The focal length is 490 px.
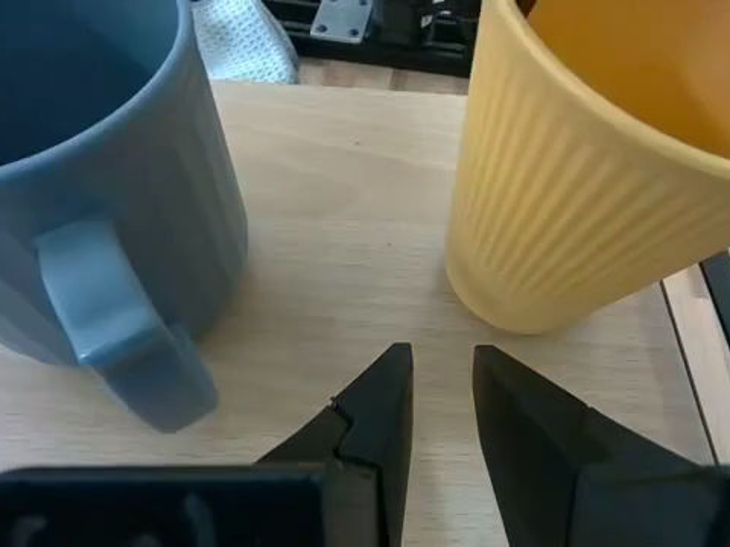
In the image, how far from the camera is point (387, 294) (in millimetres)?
176

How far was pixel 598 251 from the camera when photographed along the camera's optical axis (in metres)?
0.10

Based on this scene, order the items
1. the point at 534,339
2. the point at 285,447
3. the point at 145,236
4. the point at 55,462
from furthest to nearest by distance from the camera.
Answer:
the point at 534,339 → the point at 55,462 → the point at 145,236 → the point at 285,447

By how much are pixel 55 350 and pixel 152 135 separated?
69mm

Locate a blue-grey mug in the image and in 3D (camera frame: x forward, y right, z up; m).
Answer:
(53, 198), at (0.089, -0.054, 0.013)

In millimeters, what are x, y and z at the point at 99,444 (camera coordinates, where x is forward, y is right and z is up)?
(148, -77, -50)

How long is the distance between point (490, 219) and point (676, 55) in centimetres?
6.6

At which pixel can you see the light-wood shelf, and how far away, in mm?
(335, 228), 192 mm

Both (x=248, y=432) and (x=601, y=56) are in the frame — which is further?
(x=248, y=432)

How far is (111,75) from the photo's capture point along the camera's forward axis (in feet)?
0.51

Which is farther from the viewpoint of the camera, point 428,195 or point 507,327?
point 428,195

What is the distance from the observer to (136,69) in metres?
0.15

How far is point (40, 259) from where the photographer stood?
0.297 feet

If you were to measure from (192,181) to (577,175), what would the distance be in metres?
0.08

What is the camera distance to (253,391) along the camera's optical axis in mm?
157

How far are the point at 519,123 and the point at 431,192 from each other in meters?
0.12

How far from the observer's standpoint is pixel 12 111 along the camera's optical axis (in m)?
0.15

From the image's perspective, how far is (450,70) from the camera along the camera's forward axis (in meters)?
0.47

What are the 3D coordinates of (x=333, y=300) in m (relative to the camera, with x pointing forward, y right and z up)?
(0.175, -0.011, -0.009)
